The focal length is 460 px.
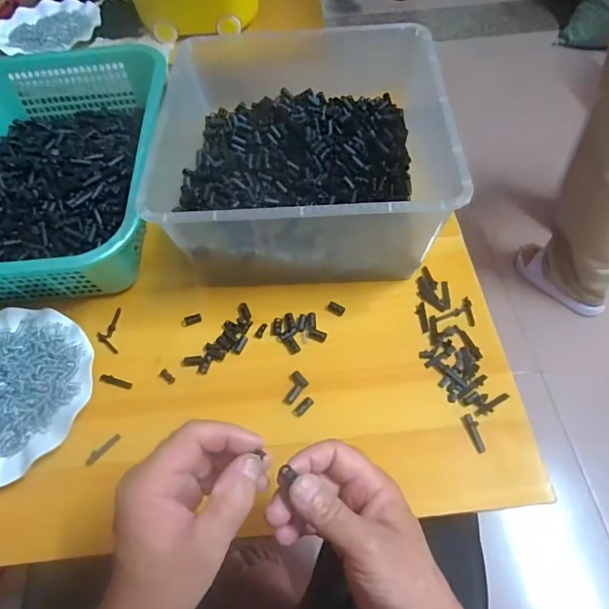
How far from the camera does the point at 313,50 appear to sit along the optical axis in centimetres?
59.0

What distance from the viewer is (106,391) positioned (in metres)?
0.464

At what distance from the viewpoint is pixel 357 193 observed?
22.44 inches

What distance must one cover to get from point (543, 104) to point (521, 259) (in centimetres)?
57.3

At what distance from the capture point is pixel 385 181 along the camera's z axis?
572mm

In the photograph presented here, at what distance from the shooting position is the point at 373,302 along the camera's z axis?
51.1 cm

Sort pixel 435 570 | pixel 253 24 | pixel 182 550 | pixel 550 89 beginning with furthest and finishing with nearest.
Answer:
pixel 550 89, pixel 253 24, pixel 435 570, pixel 182 550

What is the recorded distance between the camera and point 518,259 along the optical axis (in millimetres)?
1119

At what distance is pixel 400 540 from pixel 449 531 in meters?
0.200

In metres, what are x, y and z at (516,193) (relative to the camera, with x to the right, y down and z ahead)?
(0.622, -0.326, 1.358)

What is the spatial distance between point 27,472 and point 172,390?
0.475ft

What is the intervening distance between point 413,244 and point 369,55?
27.4cm

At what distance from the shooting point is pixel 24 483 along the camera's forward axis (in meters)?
0.428

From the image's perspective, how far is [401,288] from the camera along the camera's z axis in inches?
20.44

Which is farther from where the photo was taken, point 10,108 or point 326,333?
point 10,108

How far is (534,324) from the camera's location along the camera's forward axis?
1.072 metres

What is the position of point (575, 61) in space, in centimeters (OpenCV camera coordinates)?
(74.8, -67.2, 127.8)

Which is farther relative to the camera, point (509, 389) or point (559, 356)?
point (559, 356)

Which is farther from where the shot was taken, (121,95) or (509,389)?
(121,95)

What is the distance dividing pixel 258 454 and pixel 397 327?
0.248 meters

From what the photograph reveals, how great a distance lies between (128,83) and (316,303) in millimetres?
447

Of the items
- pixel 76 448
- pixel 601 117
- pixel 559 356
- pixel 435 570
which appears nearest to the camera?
pixel 435 570

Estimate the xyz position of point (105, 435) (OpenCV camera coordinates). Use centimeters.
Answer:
(-19.0, 12.6, 44.3)
